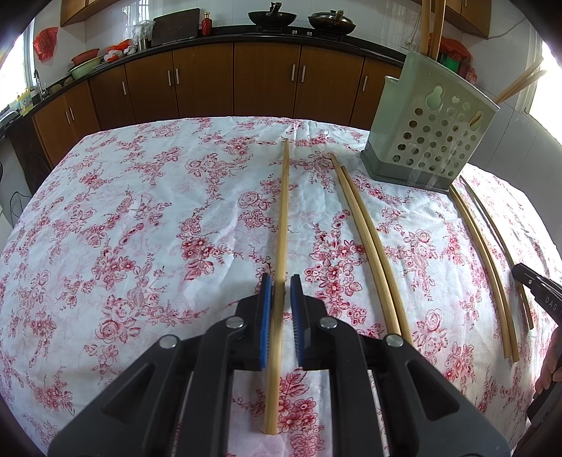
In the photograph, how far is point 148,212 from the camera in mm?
159

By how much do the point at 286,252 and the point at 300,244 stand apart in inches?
0.52

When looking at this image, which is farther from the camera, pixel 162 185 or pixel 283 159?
pixel 283 159

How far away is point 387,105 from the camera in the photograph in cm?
16.9

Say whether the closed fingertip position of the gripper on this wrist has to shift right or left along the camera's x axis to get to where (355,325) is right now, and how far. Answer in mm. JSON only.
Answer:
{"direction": "right", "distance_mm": 46}

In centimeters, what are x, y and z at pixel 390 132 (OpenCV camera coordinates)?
(10.7, -9.4, 17.4)

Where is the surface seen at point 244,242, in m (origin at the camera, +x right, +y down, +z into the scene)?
(-0.025, 0.009, 0.150)

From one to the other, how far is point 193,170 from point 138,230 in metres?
0.082

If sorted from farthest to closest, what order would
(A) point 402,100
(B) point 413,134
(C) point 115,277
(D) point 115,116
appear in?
(D) point 115,116 > (B) point 413,134 > (A) point 402,100 > (C) point 115,277

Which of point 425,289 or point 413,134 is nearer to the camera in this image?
point 425,289

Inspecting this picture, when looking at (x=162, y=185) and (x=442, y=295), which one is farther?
(x=162, y=185)

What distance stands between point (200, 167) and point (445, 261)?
0.830 feet

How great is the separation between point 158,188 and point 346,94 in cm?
133.2

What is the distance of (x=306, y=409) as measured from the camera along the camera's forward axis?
85mm

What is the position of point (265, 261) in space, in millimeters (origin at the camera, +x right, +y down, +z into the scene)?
(-9, 21, 142)

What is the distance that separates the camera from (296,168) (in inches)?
8.31

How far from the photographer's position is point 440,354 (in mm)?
101

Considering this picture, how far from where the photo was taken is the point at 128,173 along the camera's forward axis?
19.1cm

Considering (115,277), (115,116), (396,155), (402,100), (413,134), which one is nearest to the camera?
(115,277)

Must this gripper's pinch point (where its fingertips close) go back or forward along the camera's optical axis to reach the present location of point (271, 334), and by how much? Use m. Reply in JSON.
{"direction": "back", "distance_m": 0.019}

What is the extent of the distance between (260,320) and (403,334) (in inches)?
3.90

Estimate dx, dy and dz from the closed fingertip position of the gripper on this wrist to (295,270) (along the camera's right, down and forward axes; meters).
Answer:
(0.010, -0.008, 0.009)

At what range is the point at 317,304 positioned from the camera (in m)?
0.090

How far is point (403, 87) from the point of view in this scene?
13.7 cm

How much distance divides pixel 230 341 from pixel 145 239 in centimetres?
11.8

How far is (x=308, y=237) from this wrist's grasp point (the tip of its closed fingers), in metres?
0.045

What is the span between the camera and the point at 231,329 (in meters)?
0.070
